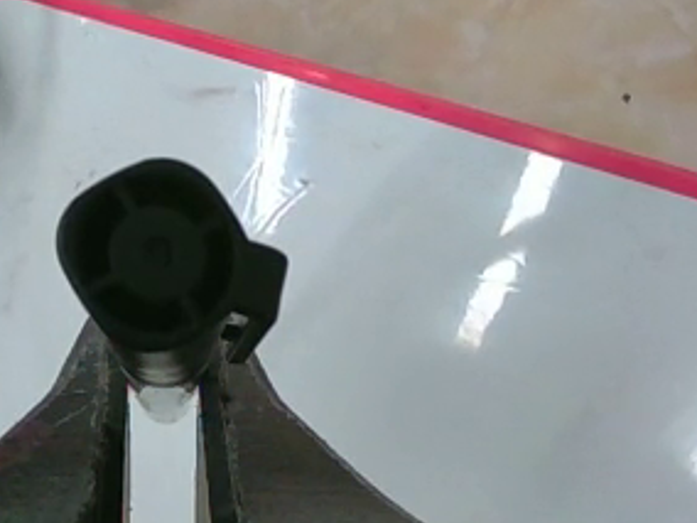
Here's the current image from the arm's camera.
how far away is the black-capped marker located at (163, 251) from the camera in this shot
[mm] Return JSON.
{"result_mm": 81}
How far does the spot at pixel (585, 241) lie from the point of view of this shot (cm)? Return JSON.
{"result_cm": 25.5}
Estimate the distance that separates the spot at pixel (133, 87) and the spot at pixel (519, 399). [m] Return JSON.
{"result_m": 0.157}
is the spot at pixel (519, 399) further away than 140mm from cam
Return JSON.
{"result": true}
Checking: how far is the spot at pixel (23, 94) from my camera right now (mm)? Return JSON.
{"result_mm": 339}
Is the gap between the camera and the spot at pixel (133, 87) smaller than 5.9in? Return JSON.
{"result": false}
